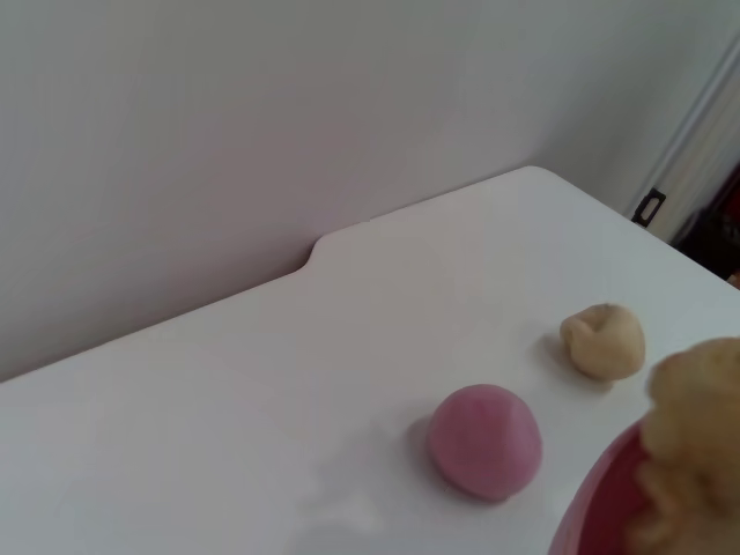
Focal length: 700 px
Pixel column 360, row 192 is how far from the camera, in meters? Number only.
0.561
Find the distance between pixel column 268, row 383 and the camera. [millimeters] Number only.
412
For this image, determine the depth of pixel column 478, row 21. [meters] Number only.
0.537
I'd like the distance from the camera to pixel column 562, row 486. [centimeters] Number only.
42.1
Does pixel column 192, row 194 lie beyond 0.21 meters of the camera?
yes
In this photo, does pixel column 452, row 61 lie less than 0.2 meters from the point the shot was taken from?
no
